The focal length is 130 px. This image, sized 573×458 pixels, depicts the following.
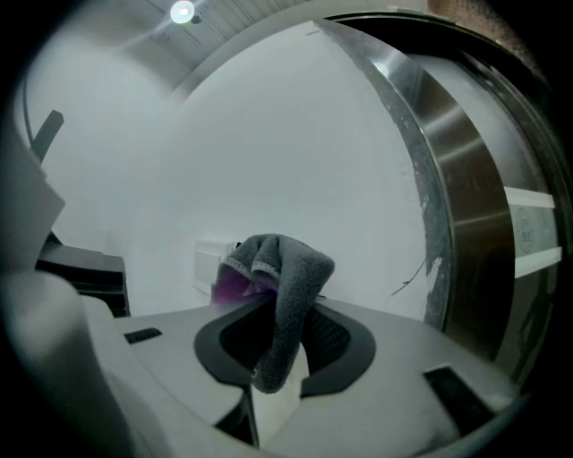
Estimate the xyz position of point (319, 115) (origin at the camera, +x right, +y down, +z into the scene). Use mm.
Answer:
(39, -136, 141)

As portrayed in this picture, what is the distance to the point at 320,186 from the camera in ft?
0.430

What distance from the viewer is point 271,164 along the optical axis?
0.505 ft

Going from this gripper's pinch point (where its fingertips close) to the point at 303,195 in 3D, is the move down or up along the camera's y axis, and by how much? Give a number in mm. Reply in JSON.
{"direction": "up", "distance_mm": 82}

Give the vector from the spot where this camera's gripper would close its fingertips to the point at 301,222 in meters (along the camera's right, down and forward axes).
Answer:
(0.020, -0.055, 0.026)

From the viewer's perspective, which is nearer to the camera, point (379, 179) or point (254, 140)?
point (379, 179)

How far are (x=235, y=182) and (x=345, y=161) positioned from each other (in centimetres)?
13.6

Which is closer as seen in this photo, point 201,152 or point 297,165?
point 297,165

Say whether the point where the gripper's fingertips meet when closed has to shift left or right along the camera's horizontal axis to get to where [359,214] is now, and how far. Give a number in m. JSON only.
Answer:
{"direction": "right", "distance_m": 0.072}

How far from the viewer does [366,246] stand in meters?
0.111

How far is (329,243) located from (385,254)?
0.170 feet

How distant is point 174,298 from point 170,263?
0.067m

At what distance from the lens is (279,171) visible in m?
0.149

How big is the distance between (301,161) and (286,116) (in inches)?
3.22

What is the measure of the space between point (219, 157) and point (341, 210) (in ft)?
0.639

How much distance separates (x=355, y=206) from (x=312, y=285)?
0.082m

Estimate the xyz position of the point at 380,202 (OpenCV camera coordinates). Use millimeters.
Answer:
(86, -20, 110)

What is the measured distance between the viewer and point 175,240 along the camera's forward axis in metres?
0.207

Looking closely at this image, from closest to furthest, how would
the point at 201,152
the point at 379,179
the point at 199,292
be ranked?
the point at 379,179 → the point at 199,292 → the point at 201,152

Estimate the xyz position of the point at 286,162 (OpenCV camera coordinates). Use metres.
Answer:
(-0.001, -0.071, 0.147)

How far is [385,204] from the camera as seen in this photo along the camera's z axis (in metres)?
0.108

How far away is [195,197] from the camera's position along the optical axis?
0.648 feet

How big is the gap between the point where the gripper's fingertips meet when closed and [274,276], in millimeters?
22

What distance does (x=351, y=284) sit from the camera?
11.0 centimetres

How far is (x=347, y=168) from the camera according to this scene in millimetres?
123

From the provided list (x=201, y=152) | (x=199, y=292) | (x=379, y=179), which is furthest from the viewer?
(x=201, y=152)

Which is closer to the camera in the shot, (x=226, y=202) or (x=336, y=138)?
(x=336, y=138)
